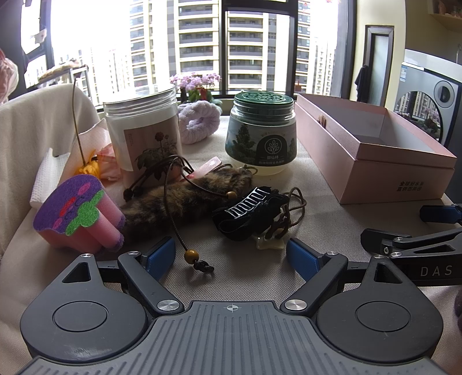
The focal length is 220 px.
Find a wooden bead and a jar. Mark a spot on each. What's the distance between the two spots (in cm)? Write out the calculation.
Wooden bead: at (191, 255), depth ≈ 13.8 cm
Jar: at (262, 129), depth ≈ 20.2 cm
Difference across the image ≈ 11.7 cm
Depth difference = 20.2 - 13.8 = 6.4 cm
Distance = sqrt(difference across the image^2 + depth difference^2) = sqrt(11.7^2 + 6.4^2) = 13.3 cm
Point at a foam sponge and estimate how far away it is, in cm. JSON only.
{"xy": [79, 218], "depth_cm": 12.0}
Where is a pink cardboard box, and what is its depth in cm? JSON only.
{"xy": [372, 156], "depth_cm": 16.3}
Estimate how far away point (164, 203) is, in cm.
16.5
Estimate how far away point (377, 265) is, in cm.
7.4
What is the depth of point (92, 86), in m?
1.707
